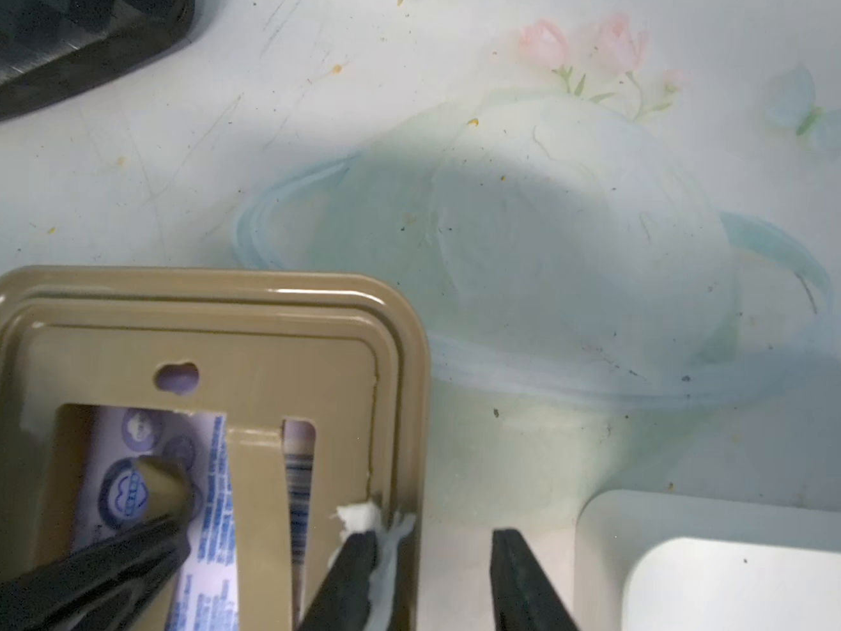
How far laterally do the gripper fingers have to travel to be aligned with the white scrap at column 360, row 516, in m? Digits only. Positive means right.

-0.017

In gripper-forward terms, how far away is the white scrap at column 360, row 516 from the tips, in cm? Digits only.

1.3

